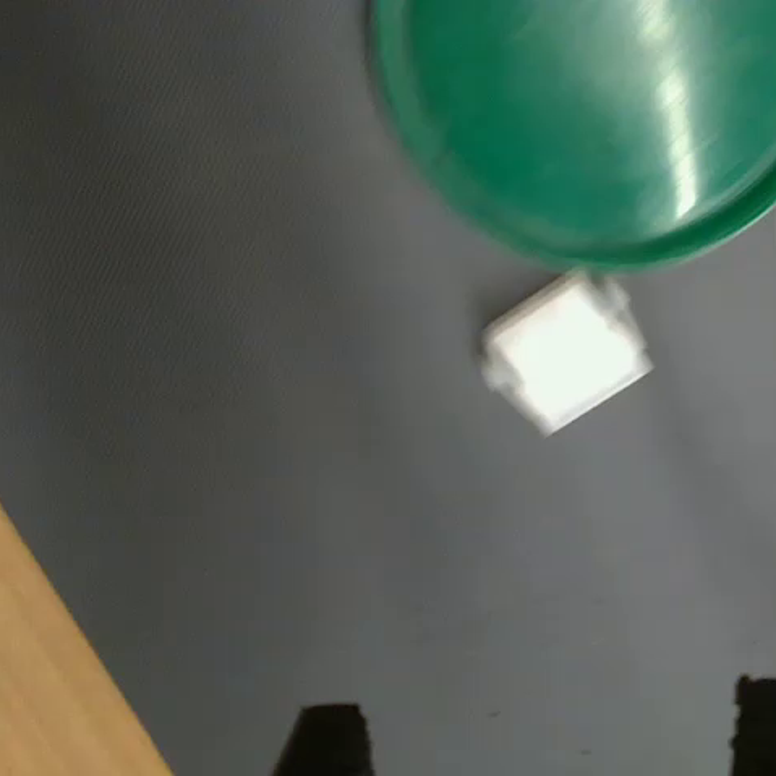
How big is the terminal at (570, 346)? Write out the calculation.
True size ≈ 3.3 cm
Endpoints: (501, 393), (629, 308)
Size in the image = √((629 − 501)² + (393 − 308)²) = 154 px
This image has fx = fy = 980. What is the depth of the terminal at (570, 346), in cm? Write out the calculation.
Distance = focal length × true size / size in the image = 980 × 3.3 / 154 = 21.0 cm
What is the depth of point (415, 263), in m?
0.198
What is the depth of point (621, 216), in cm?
19.5
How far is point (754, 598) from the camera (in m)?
0.240
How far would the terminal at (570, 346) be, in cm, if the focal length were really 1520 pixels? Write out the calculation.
Distance = focal length × true size / size in the image = 1520 × 3.3 / 154 = 32.6 cm
